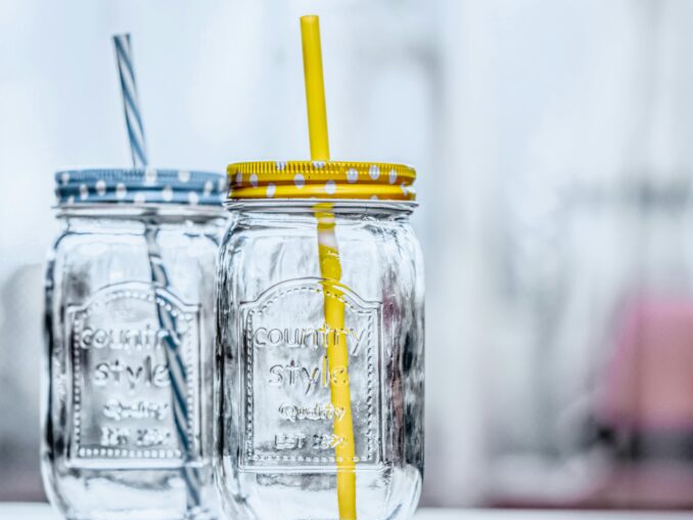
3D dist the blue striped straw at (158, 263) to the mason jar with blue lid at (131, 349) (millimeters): 34
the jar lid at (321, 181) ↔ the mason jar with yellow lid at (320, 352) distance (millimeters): 62
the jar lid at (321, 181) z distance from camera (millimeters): 667
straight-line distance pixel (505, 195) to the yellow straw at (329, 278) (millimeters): 276
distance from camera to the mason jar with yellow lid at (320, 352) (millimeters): 678
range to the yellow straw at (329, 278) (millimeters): 680
